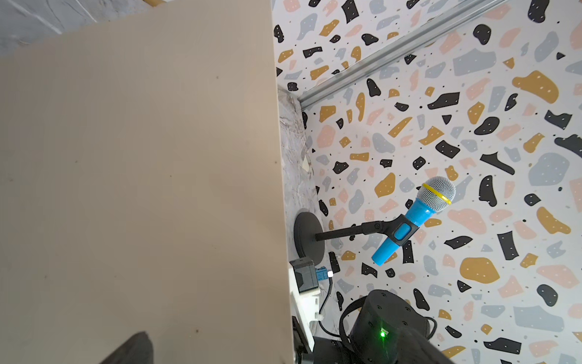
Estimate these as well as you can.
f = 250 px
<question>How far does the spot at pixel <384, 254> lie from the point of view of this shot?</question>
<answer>Somewhere near 44.9cm.</answer>
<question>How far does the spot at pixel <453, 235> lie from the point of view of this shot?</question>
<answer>Somewhere near 56.0cm.</answer>
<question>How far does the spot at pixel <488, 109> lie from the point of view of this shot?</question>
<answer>Somewhere near 54.0cm.</answer>
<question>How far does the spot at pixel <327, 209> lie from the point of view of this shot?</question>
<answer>Somewhere near 69.3cm.</answer>
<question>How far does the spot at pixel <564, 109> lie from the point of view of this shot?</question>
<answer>Somewhere near 49.2cm.</answer>
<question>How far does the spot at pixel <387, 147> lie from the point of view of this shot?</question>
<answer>Somewhere near 62.6cm.</answer>
